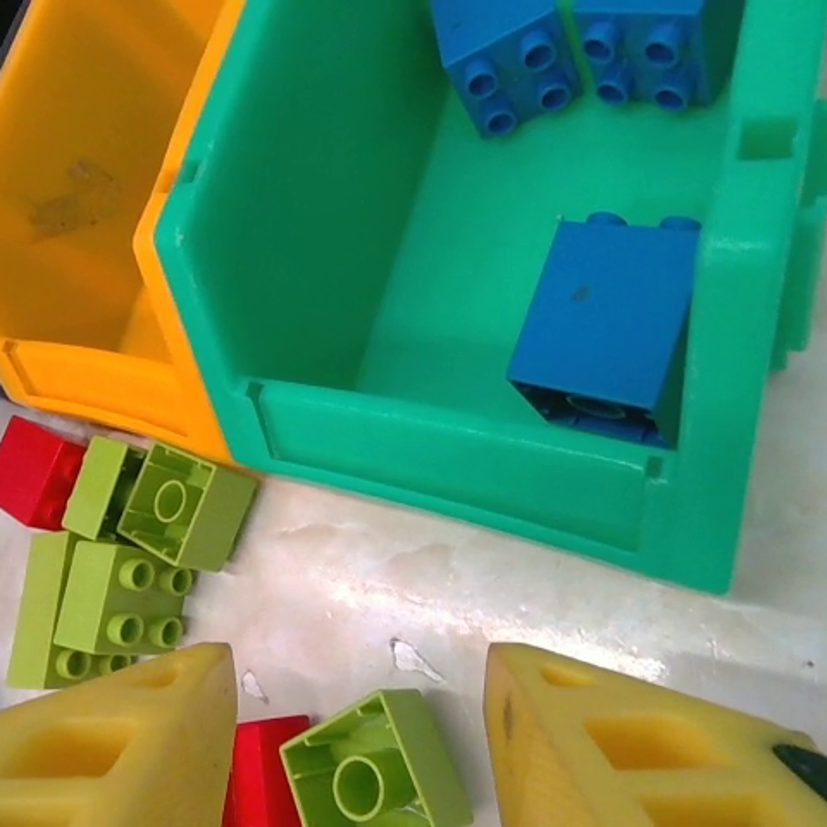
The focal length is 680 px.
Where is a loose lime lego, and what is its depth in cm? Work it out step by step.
Location: (374, 767)
Endpoints: (279, 758), (452, 758)
Apparent size = 452 - 279 = 173 px
Actual size ≈ 4.0 cm
Depth = focal length × actual size / apparent size = 680 × 4.0 / 173 = 15.7 cm
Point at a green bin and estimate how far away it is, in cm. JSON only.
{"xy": [374, 261], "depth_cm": 20.2}
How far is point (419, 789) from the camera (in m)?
0.140
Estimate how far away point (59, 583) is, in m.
0.210
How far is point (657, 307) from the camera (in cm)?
13.3
